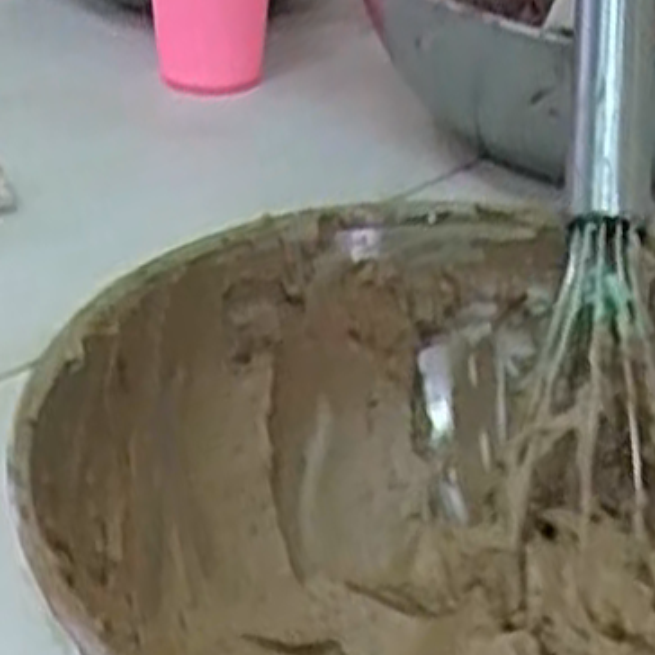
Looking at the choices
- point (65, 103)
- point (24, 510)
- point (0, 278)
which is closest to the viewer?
point (24, 510)

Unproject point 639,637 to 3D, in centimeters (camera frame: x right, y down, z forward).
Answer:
(8.0, 7.9, 35.5)

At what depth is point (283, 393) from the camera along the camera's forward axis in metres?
0.420

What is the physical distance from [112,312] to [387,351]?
3.95 inches

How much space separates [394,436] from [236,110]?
0.313 metres

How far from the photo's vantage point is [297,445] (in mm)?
421

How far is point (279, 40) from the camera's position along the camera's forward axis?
29.42 inches

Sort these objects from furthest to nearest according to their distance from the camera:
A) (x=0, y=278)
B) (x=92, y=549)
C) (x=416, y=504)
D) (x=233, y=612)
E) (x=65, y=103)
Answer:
(x=65, y=103) > (x=0, y=278) > (x=416, y=504) > (x=233, y=612) > (x=92, y=549)

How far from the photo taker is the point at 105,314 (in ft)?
1.196

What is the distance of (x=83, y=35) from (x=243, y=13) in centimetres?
10.5

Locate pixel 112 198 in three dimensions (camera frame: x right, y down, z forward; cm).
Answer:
(-9.4, -5.7, 62.7)

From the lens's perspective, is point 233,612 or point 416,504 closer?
point 233,612

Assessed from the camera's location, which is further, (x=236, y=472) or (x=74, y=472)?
(x=236, y=472)

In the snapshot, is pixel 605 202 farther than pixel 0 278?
No

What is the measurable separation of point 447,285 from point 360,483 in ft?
0.219

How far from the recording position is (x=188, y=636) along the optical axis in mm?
365

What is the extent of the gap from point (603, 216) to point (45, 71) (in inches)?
18.19

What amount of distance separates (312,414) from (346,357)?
0.021 m

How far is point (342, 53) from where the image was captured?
2.397 ft

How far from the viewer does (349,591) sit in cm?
38.3

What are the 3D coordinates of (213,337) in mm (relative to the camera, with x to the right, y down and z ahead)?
(-32, 3, 401)

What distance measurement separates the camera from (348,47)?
0.729m

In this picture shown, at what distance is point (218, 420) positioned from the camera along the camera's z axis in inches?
15.93
